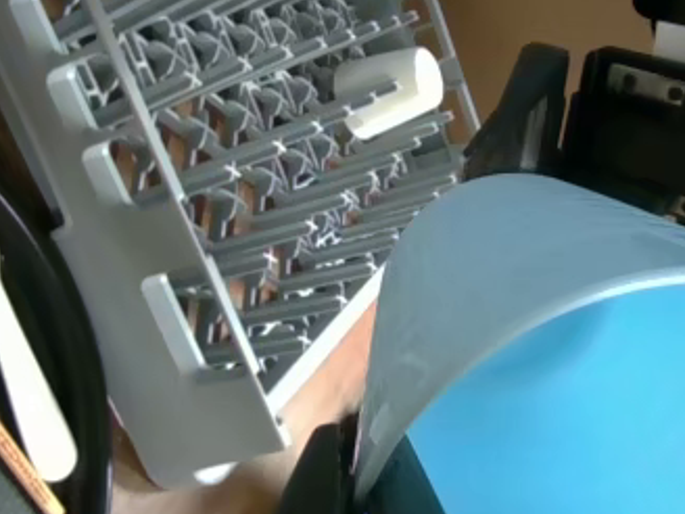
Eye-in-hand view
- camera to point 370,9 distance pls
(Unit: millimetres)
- Approximately 692 mm.
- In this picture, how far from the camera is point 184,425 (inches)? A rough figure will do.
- Approximately 15 in.
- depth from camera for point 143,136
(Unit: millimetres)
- Approximately 319 mm.
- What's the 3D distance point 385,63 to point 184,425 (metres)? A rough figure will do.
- Approximately 0.38 m.
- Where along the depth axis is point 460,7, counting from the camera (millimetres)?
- Approximately 725 mm.
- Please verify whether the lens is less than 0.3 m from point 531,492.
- Yep.
